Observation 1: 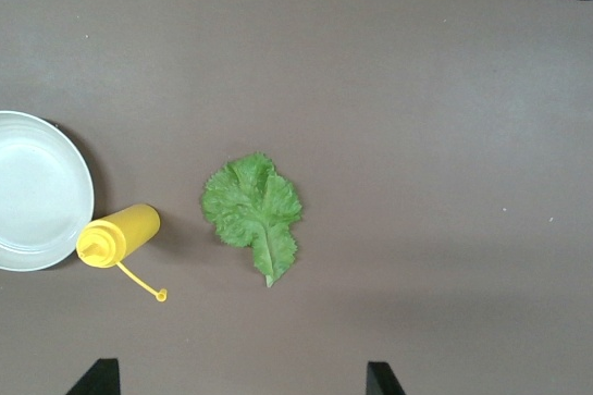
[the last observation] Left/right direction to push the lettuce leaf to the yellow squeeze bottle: left.
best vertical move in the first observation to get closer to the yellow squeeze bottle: up
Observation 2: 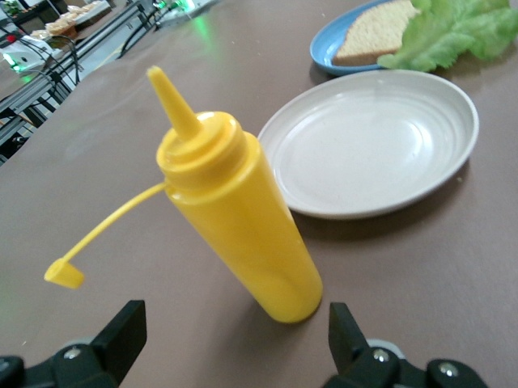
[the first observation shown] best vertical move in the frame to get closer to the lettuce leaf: up
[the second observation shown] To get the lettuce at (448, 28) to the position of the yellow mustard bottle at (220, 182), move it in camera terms 213 mm to the left, 170 mm down and 203 mm back.
